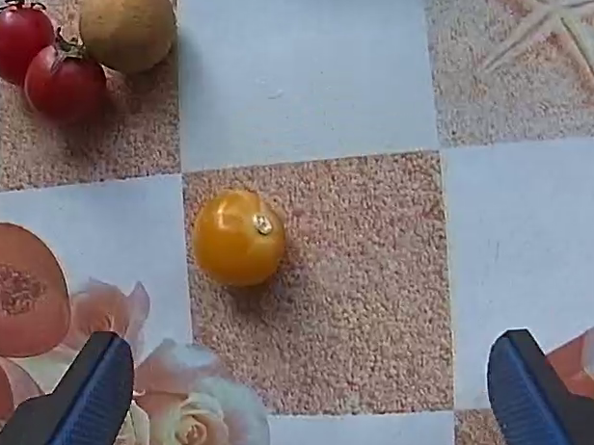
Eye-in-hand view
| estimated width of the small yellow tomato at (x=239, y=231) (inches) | 0.8 |
